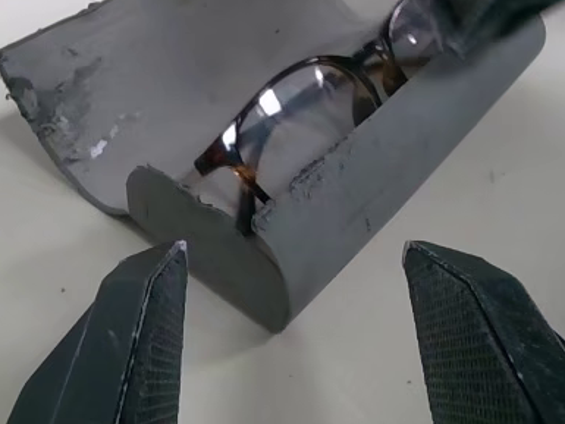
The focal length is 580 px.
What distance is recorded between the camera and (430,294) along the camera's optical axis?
0.324 feet

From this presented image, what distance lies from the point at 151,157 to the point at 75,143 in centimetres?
2.4

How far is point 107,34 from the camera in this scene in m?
0.182

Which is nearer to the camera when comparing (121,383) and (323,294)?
(121,383)

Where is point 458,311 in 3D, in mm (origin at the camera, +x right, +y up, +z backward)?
(25, -14, -83)

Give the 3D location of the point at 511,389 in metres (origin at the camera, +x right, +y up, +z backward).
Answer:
(0.026, -0.020, -0.067)

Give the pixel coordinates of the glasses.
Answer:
(320,118)

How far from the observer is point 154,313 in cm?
7.9

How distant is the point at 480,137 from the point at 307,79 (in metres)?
0.066

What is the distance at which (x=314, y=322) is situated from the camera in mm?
145

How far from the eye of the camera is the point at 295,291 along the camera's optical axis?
0.423 feet

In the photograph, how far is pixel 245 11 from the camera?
0.729ft

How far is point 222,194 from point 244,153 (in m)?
0.019

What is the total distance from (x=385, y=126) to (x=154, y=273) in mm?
88

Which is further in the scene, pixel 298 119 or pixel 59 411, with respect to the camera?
pixel 298 119

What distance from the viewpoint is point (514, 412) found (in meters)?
0.067

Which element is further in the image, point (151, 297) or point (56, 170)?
point (56, 170)

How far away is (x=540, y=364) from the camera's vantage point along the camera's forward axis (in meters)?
0.068
